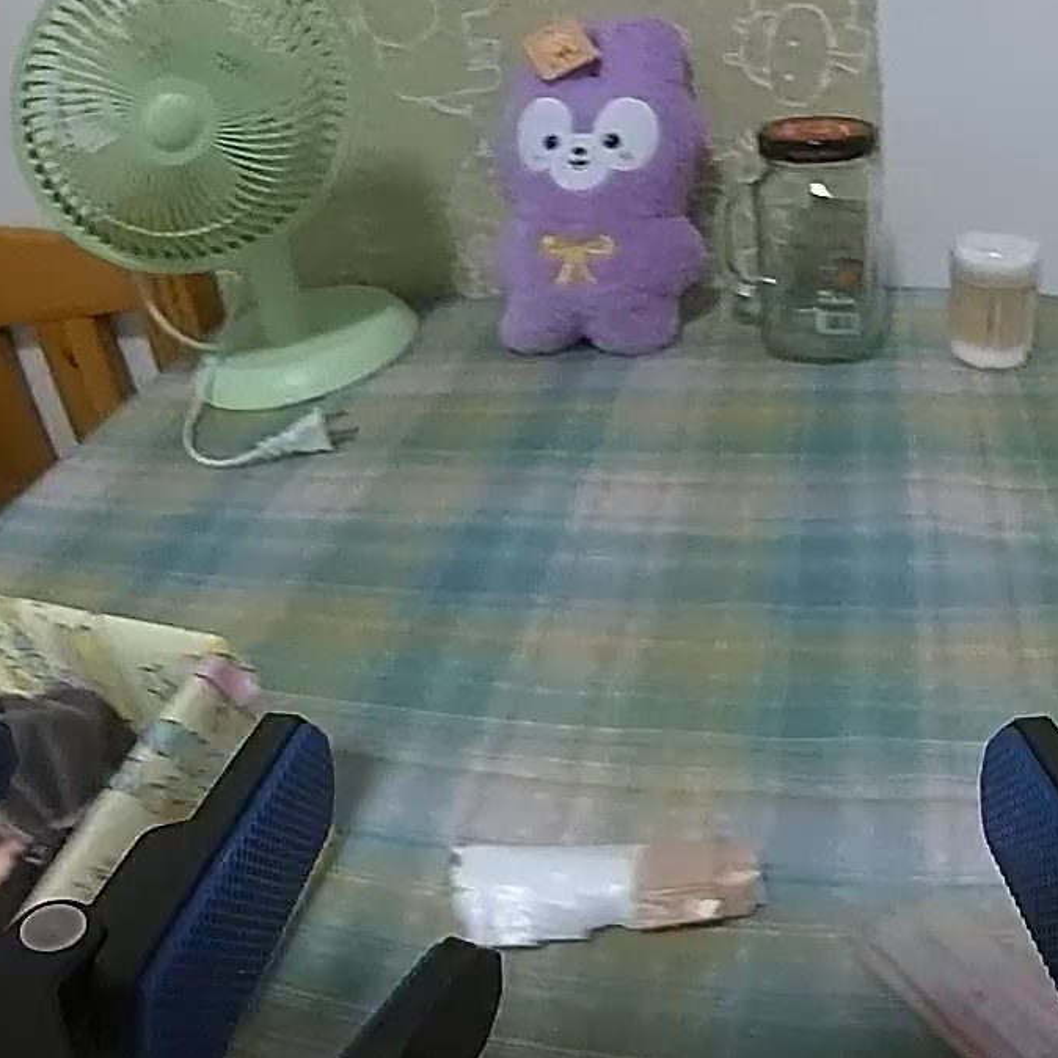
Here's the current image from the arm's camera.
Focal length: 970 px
> Packing a shelf left to right in the order shown in the photo, does the green desk fan go in after or before the flat pinkish packet near column 978, row 1011?
Before.
> If you cut out the green desk fan and the flat pinkish packet near column 978, row 1011 and pasted them in a row reversing their left-to-right order, which would be leftmost, the flat pinkish packet near column 978, row 1011 or the green desk fan?
The flat pinkish packet.
> Ranked by vertical place in the image, with rank 1 nearest the top edge, which of the flat pinkish packet near column 978, row 1011 or the green desk fan has the higher-numbered rank?
The flat pinkish packet.
> Viewing this photo on a small screen that starts at the top and scrolls down, which of the green desk fan or the flat pinkish packet near column 978, row 1011 comes into view last?
The flat pinkish packet.
